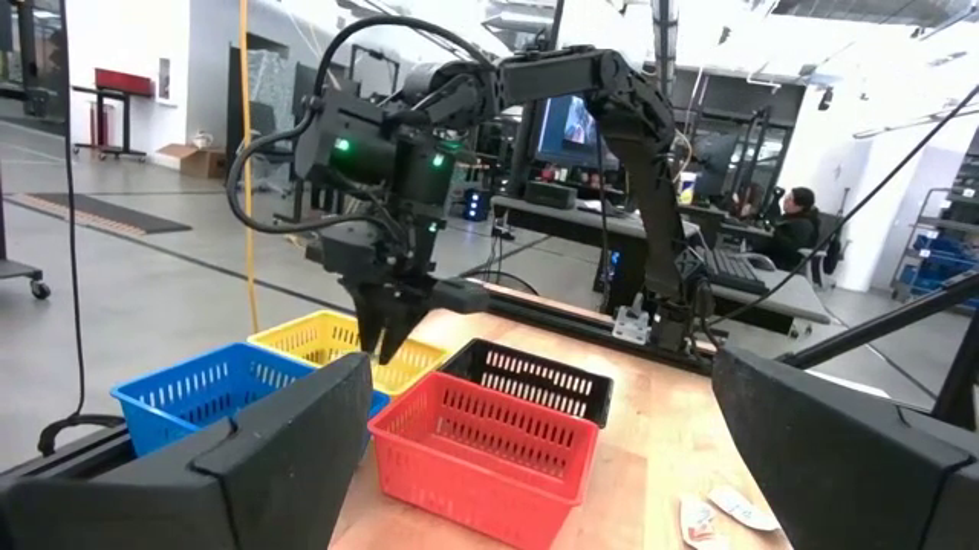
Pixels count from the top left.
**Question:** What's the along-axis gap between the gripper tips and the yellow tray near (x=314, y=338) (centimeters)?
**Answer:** 36.2 centimeters

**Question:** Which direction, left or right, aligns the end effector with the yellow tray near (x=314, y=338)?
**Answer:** left

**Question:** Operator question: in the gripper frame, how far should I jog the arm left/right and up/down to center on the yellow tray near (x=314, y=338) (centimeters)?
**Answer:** 19.6 centimeters left, then 17.6 centimeters down

